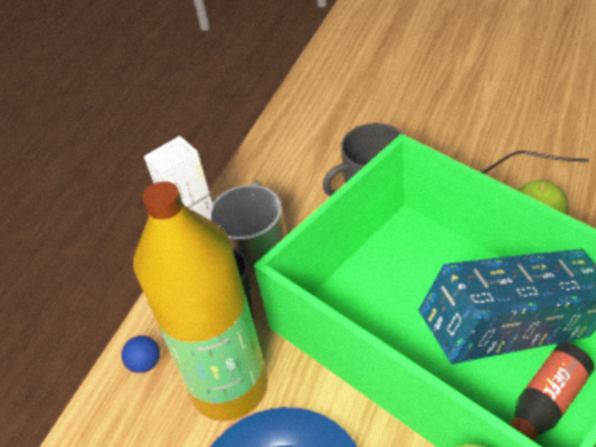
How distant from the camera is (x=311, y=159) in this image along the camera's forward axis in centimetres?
111.1

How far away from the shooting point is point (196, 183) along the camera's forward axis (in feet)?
2.960

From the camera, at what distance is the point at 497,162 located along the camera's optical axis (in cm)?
105.6

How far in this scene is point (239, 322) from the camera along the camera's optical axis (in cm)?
75.3

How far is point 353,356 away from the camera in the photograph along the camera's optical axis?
2.630 ft

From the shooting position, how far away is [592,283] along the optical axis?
0.784m

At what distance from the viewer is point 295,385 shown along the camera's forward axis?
869 mm

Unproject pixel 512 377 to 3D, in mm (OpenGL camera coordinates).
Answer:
(236, -170, -836)

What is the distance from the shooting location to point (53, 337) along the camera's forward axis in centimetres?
171.3

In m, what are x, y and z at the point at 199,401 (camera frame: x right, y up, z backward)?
(-0.103, -0.188, -0.832)

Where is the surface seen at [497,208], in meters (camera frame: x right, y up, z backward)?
(0.235, 0.017, -0.893)

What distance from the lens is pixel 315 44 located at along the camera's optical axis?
4.258ft
